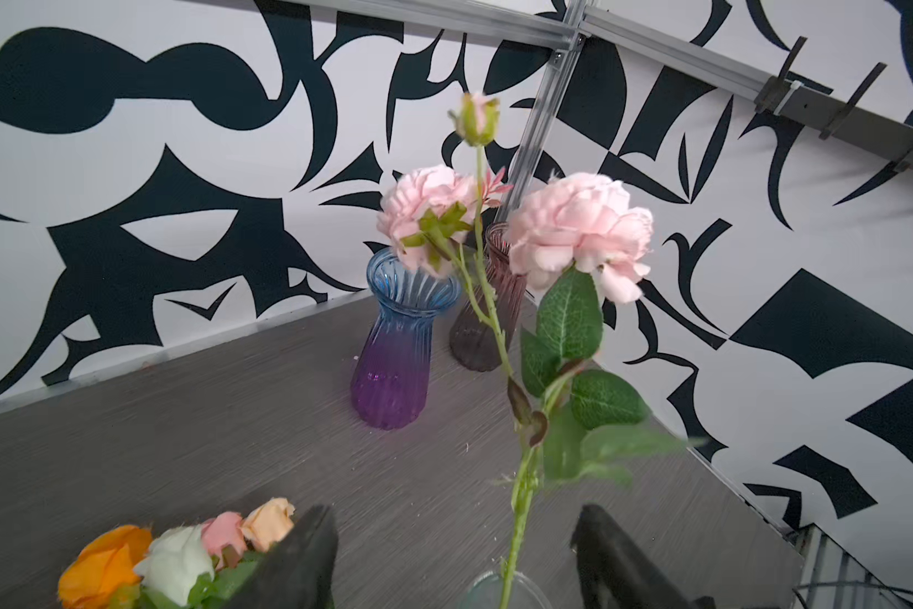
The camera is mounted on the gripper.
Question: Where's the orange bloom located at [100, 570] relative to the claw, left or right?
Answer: left

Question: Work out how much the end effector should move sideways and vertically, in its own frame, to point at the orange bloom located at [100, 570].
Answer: left 28.5 cm, down 22.1 cm

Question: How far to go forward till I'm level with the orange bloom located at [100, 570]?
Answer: 12.6 cm

